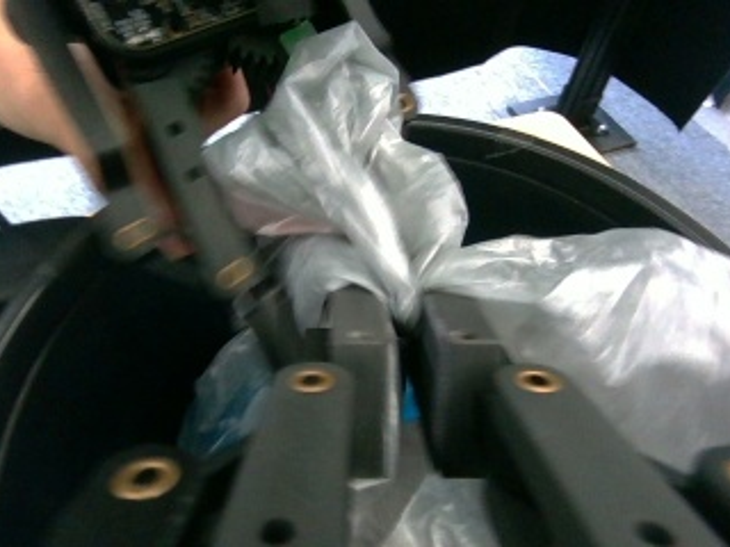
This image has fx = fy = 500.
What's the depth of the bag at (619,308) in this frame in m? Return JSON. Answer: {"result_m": 0.100}
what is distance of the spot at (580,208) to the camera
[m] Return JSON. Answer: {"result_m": 0.200}
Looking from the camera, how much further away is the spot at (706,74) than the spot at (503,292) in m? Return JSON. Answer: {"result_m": 1.103}
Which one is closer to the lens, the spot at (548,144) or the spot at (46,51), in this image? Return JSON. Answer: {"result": "spot at (46,51)"}
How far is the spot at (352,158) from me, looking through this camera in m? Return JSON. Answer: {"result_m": 0.099}
